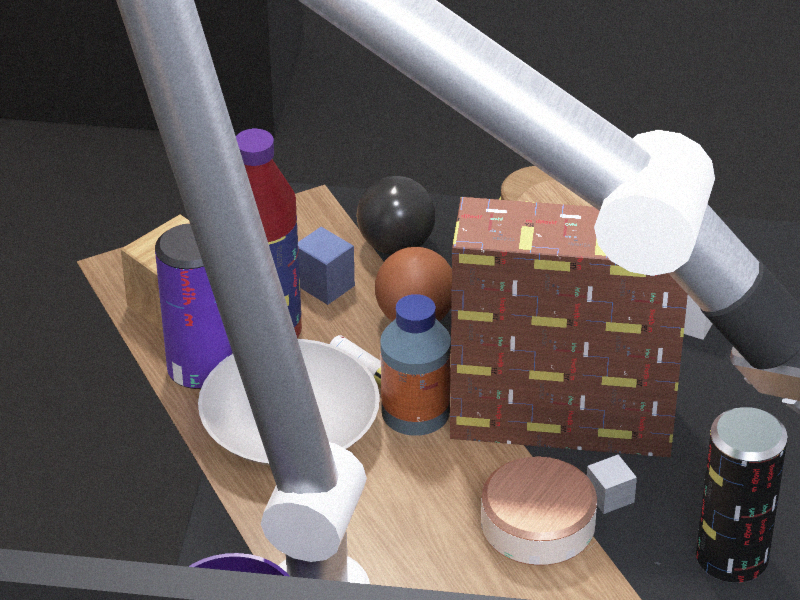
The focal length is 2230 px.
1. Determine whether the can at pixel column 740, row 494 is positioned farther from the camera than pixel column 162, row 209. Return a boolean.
false
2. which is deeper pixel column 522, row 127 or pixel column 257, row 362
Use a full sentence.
Comparing pixel column 522, row 127 with pixel column 257, row 362, the object at greater depth is pixel column 257, row 362.
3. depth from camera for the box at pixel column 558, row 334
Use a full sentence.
The box at pixel column 558, row 334 lies at roughly 1.65 m from the camera.
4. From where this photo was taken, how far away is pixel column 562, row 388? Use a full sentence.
From where the picture was taken, pixel column 562, row 388 is about 1.68 m away.
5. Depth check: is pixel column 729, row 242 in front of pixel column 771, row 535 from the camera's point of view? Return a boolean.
true
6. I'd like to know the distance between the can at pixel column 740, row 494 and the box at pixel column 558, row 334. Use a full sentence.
The 3D distance between the can at pixel column 740, row 494 and the box at pixel column 558, row 334 comes to 0.19 m.
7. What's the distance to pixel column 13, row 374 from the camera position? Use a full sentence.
Along the camera's viewing axis, pixel column 13, row 374 is 2.85 m out.
